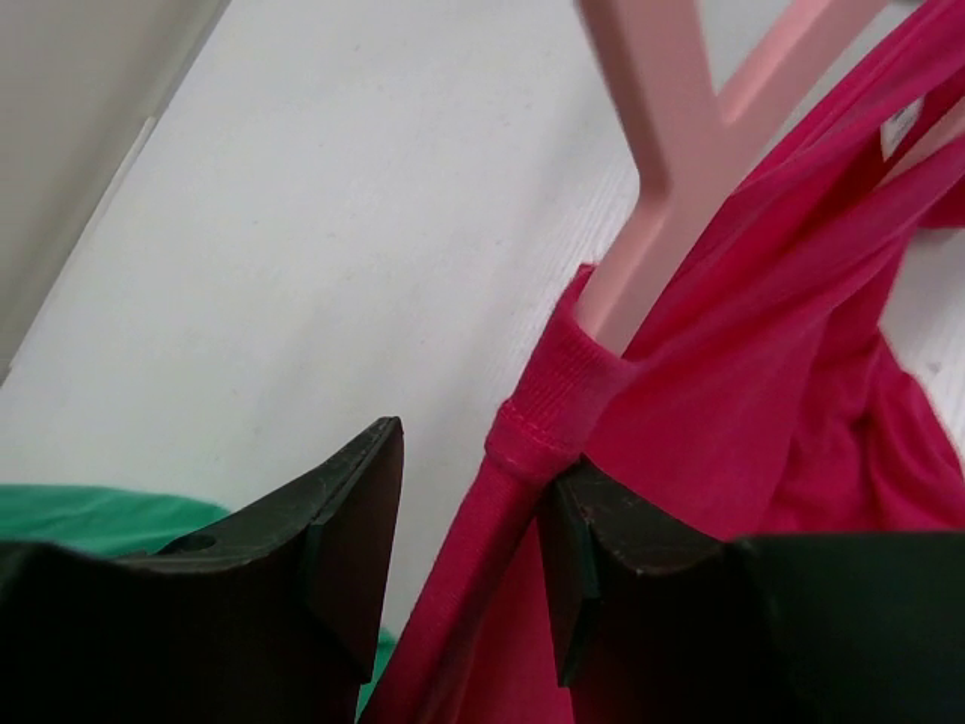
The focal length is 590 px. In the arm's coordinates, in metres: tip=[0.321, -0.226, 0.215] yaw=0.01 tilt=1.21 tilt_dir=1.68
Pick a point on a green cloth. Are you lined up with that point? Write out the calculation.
Green cloth: pixel (98, 521)
Spot straight below the gripper: (574, 500)
Gap right in the picture ≈ -0.246 m
Gap up in the picture ≈ -0.011 m
Picture right, in the arm's axes = (cos(yaw), sin(yaw)) = (cos(0.01), sin(0.01)) = (1.000, 0.010)
Picture up, in the arm's axes = (-sin(yaw), cos(yaw)) = (-0.010, 1.000)
Move = gap right × picture right + gap up × picture up = -0.246 × (1.000, 0.010) + (-0.011) × (-0.010, 1.000) = (-0.246, -0.013) m
Goal = tip + move = (0.321, -0.226) + (-0.246, -0.013) = (0.075, -0.239) m
Distance to move = √((-0.246)² + (-0.013)²) = 0.246 m
Lined up (within 0.02 m)? 0.246 ≥ 0.02, so no
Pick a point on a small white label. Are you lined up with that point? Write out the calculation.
Small white label: pixel (902, 127)
Spot straight below the gripper: (574, 500)
Gap right in the picture ≈ 0.134 m
Gap up in the picture ≈ 0.102 m
Picture right, in the arm's axes = (cos(yaw), sin(yaw)) = (cos(0.01), sin(0.01)) = (1.000, 0.010)
Picture up, in the arm's axes = (-sin(yaw), cos(yaw)) = (-0.010, 1.000)
Move = gap right × picture right + gap up × picture up = 0.134 × (1.000, 0.010) + 0.102 × (-0.010, 1.000) = (0.133, 0.103) m
Goal = tip + move = (0.321, -0.226) + (0.133, 0.103) = (0.454, -0.123) m
Distance to move = √(0.133² + 0.103²) = 0.168 m
Lined up (within 0.02 m)? 0.168 ≥ 0.02, so no
